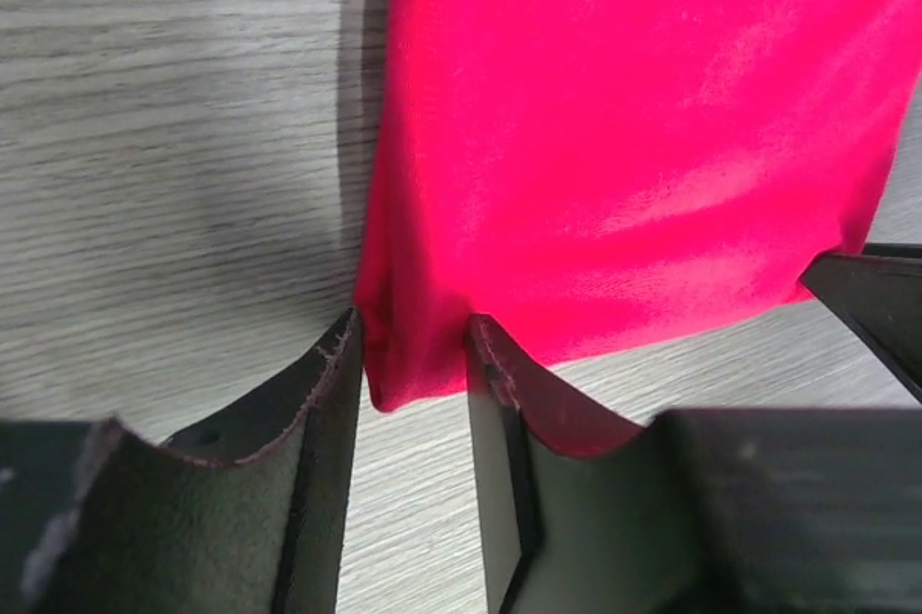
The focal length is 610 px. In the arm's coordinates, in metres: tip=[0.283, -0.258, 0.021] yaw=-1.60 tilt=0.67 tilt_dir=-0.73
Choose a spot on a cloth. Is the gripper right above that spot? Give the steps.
Cloth: pixel (653, 74)
Where the gripper would land: (417, 322)
Error right in the picture ≈ 0.071 m
Error up in the picture ≈ 0.056 m
Picture right, in the arm's axes = (cos(yaw), sin(yaw)) = (cos(-1.60), sin(-1.60)) = (-0.029, -1.000)
Picture up, in the arm's axes = (-sin(yaw), cos(yaw)) = (1.000, -0.029)
Move = error right · picture right + error up · picture up = 0.071 · (-0.029, -1.000) + 0.056 · (1.000, -0.029) = (0.054, -0.073) m
New position = tip + move = (0.283, -0.258) + (0.054, -0.073) = (0.337, -0.331) m
Length of the move = √(0.054² + (-0.073)²) = 0.091 m
Lined up (within 0.02 m)? 0.091 ≥ 0.02, so no
